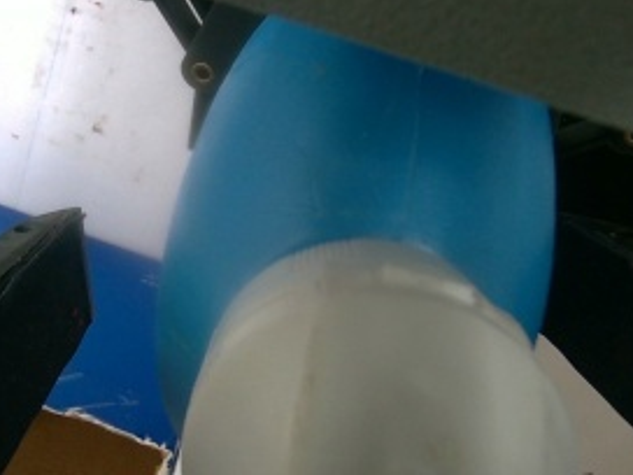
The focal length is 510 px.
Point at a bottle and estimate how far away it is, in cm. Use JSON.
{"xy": [354, 278], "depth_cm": 5.7}
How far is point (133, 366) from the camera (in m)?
0.25
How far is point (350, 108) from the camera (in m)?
0.07
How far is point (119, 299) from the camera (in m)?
0.30
